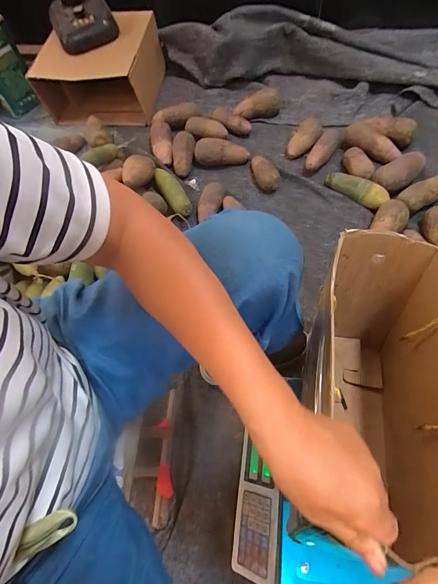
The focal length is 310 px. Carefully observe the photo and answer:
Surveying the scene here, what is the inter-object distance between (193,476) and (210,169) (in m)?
0.84

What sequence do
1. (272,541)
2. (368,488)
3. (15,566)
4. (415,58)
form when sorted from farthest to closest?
(415,58) > (272,541) > (15,566) > (368,488)

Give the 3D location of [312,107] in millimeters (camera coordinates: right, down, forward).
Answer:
(327, -644, 1095)

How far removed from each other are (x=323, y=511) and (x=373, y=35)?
141.6 cm

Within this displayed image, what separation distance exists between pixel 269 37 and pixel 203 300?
1.21 meters

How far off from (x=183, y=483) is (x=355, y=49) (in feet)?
4.60

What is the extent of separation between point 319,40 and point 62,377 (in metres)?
1.28

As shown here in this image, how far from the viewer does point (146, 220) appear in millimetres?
274

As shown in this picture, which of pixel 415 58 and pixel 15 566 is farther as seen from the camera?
pixel 415 58

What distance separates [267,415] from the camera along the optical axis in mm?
225

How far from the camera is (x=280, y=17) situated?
1069 mm

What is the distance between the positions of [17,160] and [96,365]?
0.762 feet

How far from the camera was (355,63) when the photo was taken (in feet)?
3.48

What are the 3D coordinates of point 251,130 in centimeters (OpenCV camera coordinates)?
(10.7, -53.1, 103.5)

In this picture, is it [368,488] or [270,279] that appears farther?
[270,279]

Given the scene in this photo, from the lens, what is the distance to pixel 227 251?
28.6 centimetres

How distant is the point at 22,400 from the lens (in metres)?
0.24

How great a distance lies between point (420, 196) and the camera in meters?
0.82

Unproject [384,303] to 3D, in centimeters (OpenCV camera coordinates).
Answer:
(29.3, 2.0, 54.5)

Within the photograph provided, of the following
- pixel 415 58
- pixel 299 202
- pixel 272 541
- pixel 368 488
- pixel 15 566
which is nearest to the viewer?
pixel 368 488

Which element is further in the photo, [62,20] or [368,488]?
[62,20]

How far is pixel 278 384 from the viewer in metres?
0.24

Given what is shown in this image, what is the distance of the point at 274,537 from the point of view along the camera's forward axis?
50.8 cm
